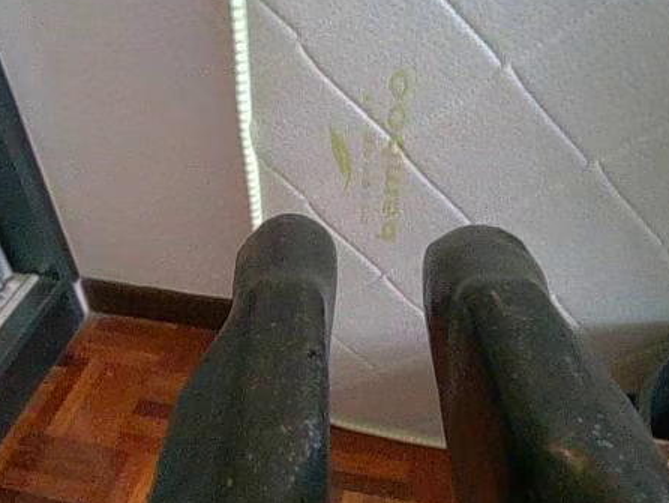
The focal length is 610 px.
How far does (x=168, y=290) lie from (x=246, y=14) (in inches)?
21.61

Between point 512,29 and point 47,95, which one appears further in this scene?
point 47,95

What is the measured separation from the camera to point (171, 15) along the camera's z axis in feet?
1.904

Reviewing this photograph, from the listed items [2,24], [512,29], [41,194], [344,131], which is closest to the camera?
[512,29]

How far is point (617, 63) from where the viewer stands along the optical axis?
40.1 centimetres

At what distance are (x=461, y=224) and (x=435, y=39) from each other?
169 mm

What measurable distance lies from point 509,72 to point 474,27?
0.138 ft

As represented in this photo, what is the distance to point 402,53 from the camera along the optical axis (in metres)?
0.426

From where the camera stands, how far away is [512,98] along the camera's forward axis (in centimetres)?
43.3

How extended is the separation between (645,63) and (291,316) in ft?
1.352

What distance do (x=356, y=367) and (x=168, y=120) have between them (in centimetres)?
35.0

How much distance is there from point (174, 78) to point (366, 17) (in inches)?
11.44

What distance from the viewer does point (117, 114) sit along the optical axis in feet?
2.253

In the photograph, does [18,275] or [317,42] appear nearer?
[317,42]

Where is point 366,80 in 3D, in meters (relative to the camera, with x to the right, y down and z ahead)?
(0.024, -0.127, 0.447)

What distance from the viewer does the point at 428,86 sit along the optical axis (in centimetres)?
44.1

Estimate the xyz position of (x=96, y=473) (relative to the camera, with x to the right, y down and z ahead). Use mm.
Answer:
(-303, 283, 788)

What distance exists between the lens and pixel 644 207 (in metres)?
0.477

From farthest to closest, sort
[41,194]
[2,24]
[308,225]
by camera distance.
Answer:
1. [41,194]
2. [2,24]
3. [308,225]

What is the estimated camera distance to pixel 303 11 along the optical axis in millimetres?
420

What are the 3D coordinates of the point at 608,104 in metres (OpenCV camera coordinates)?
(0.194, -0.104, 0.423)

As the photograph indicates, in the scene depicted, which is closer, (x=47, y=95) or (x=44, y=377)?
(x=47, y=95)

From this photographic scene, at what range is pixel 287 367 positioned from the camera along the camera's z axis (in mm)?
64
